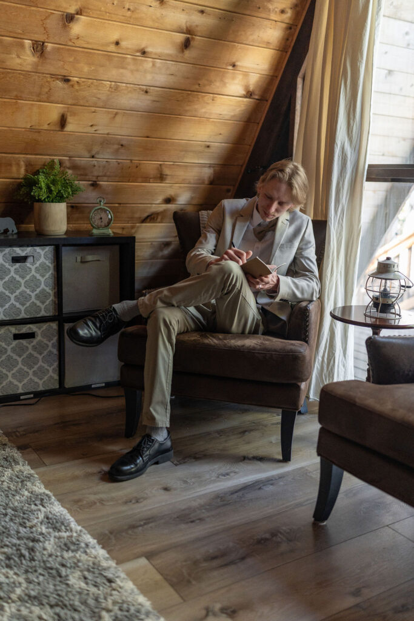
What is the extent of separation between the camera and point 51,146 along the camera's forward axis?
276 cm

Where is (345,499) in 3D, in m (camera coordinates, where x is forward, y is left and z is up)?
(2.00, -0.47, -0.64)

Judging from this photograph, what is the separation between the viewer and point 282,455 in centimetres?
228

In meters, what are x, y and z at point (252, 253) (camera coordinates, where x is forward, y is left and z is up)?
(2.57, -0.20, 0.25)

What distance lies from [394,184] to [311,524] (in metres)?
1.73

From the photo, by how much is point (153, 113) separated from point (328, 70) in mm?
857

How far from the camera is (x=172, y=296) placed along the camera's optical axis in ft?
7.46

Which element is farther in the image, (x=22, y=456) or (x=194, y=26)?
(x=194, y=26)

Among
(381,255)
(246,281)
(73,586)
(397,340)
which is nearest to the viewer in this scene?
(73,586)

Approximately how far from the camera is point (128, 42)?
2551mm

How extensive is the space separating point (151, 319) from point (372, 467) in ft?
3.25

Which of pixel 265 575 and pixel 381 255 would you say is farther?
pixel 381 255

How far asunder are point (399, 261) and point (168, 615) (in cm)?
241

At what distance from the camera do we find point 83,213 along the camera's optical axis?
3.06 m

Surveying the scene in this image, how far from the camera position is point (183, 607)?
1.44 m

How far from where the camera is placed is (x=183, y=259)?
2.99m

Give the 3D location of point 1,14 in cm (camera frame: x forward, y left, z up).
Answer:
(224, 79, 113)

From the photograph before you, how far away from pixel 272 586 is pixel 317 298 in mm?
1286

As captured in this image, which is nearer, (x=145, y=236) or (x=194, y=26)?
(x=194, y=26)

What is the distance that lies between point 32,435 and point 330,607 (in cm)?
140

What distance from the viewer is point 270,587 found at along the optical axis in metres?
1.53

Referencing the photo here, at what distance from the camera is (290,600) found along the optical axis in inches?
58.6

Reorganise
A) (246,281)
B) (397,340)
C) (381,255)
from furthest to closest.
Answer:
(381,255) → (246,281) → (397,340)
